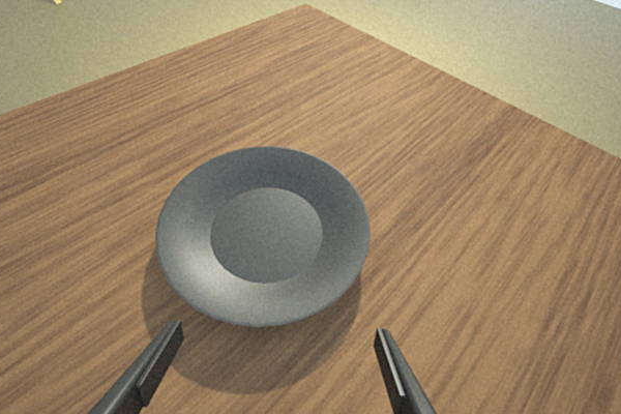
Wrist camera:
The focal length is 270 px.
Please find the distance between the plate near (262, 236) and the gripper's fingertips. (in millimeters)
The fingertips are 139 mm from the plate near (262, 236).
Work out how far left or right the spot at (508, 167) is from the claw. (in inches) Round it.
10 in right, more or less.
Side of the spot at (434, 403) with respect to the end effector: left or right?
I'm going with right.
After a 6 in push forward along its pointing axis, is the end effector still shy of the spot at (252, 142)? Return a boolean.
True
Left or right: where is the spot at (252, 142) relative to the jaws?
left
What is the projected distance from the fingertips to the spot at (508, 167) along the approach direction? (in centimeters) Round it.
Roughly 24 cm ahead of the tips.
